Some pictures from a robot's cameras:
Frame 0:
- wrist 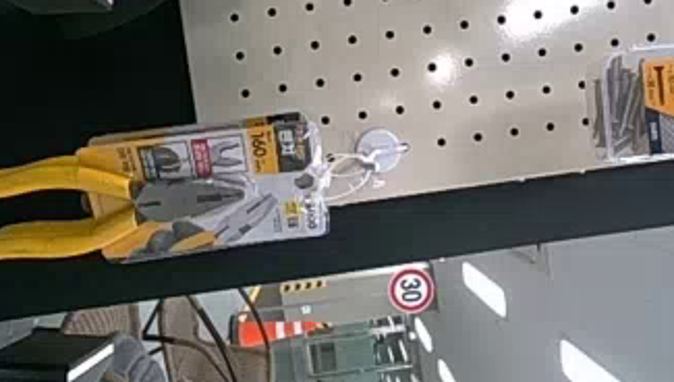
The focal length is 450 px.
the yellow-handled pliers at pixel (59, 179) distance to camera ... 24.7 cm
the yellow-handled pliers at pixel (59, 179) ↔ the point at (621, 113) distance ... 32.1 cm
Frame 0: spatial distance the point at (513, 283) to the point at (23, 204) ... 308.0 cm
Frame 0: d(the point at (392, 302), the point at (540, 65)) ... 365.2 cm
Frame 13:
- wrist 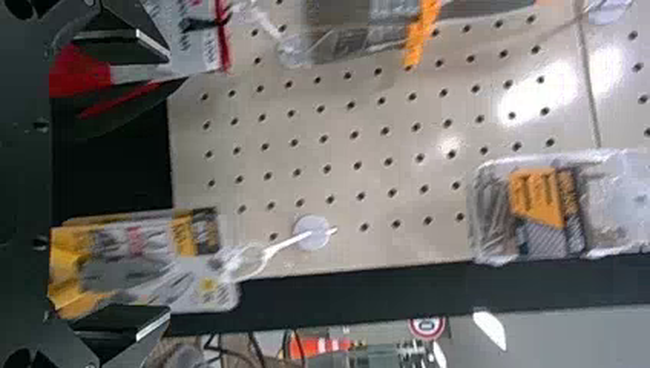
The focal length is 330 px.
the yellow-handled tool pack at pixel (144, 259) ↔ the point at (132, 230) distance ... 2.2 cm
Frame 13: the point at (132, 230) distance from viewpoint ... 23.4 cm
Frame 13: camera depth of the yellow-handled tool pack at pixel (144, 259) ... 23.4 cm
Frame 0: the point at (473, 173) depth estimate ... 35.5 cm
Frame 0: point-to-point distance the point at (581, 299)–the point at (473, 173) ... 260.4 cm
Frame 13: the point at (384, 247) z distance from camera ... 30.7 cm
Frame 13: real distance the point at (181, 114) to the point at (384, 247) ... 24.0 cm
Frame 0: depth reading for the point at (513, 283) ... 302.9 cm
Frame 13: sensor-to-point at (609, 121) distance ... 29.3 cm
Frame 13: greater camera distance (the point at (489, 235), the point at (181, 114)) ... the point at (181, 114)
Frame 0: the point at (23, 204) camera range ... 36.2 cm
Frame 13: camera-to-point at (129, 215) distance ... 25.4 cm
